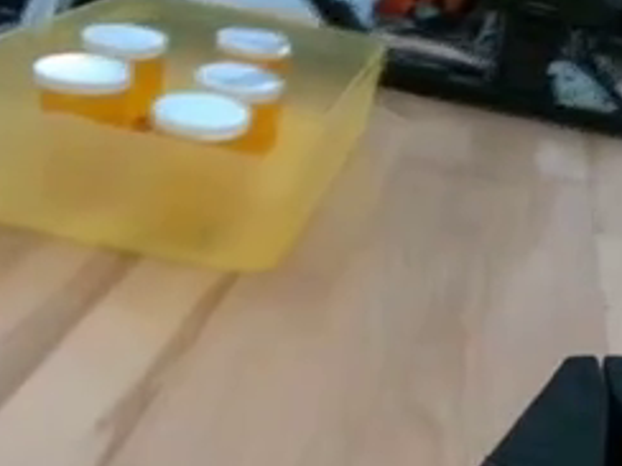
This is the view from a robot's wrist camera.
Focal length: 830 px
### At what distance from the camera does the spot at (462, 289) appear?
~0.432 metres

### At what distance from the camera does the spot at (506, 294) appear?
~0.430 metres

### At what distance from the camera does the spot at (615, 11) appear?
~0.371 metres

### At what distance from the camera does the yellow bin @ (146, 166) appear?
~0.407 metres

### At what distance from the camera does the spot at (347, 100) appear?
~0.491 metres

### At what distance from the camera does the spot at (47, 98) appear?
~0.457 metres

